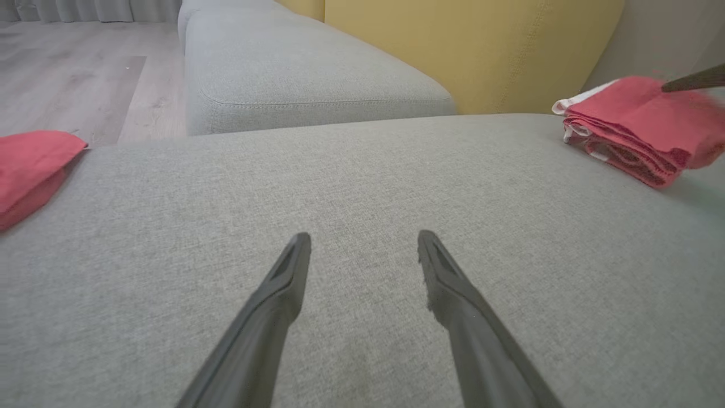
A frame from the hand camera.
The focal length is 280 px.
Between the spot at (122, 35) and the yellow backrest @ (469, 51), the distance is 2750 mm.
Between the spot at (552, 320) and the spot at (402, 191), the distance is 123 mm.
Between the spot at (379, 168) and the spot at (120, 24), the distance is 3509 mm.
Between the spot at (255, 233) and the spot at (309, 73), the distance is 466 mm.
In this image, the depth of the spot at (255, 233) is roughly 162 mm.
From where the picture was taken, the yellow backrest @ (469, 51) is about 640 mm away.
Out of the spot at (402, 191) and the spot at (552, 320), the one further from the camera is the spot at (402, 191).
